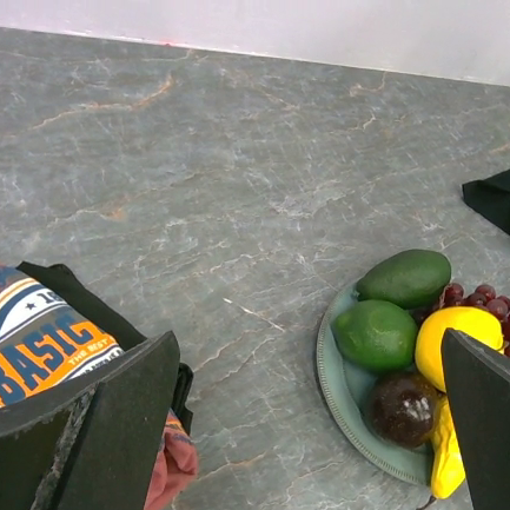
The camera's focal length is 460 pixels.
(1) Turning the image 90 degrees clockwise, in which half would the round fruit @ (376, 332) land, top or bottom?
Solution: bottom
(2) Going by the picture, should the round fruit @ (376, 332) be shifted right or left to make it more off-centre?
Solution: right
